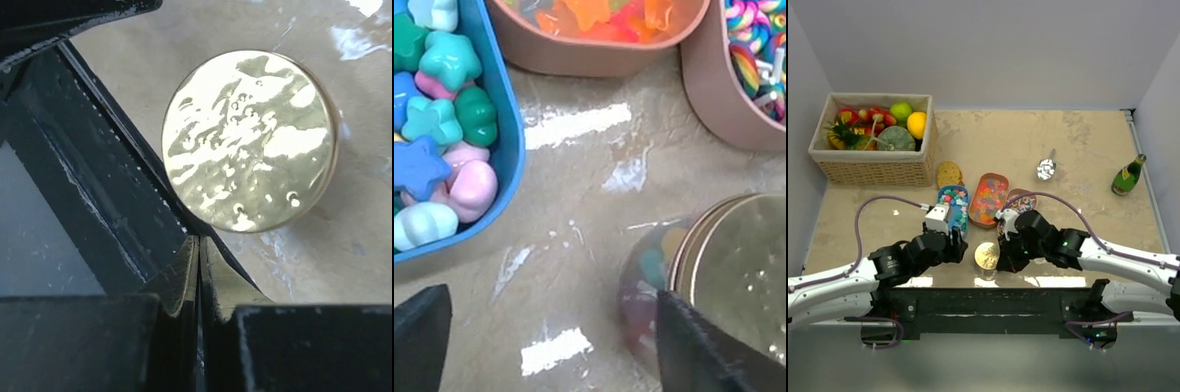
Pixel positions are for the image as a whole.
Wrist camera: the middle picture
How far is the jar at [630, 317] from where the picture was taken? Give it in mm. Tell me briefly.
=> The distance between the lens and the jar at [630, 317] is 225 millimeters.
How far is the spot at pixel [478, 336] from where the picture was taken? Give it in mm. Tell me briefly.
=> The distance between the lens and the spot at pixel [478, 336] is 216 millimeters.
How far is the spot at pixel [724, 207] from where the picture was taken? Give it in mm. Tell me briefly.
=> The distance between the lens and the spot at pixel [724, 207] is 191 millimeters.
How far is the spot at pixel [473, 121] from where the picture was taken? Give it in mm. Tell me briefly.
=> The distance between the lens and the spot at pixel [473, 121] is 203 millimeters.
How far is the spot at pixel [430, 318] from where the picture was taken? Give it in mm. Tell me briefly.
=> The distance between the lens and the spot at pixel [430, 318] is 128 millimeters.
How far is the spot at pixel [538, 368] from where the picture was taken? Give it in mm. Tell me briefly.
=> The distance between the lens and the spot at pixel [538, 368] is 222 millimeters.
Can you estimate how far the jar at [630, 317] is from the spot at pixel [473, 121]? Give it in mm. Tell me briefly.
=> The spot at pixel [473, 121] and the jar at [630, 317] are 103 millimeters apart.
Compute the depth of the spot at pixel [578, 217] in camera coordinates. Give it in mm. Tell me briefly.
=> Seen from the camera, the spot at pixel [578, 217] lies at a depth of 238 millimeters.
